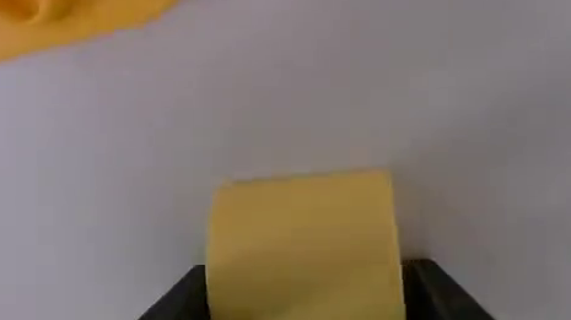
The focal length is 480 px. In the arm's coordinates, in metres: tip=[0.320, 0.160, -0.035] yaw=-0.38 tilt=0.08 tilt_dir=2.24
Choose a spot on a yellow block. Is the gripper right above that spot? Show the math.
Yellow block: at (305, 243)
Going straight down, the gripper lands at: (315, 289)
Offset right in the picture ≈ -0.001 m
Offset up in the picture ≈ 0.021 m
Picture right, in the arm's axes = (cos(yaw), sin(yaw)) = (cos(-0.38), sin(-0.38)) = (0.929, -0.371)
Picture up, in the arm's axes = (-sin(yaw), cos(yaw)) = (0.371, 0.929)
Move = offset right × picture right + offset up × picture up = -0.001 × (0.929, -0.371) + 0.021 × (0.371, 0.929) = (0.007, 0.020) m
Goal = tip + move = (0.320, 0.160) + (0.007, 0.020) = (0.327, 0.180) m
Distance to move = √(0.007² + 0.020²) = 0.021 m
Lined up (within 0.02 m)? 0.021 ≥ 0.02, so no
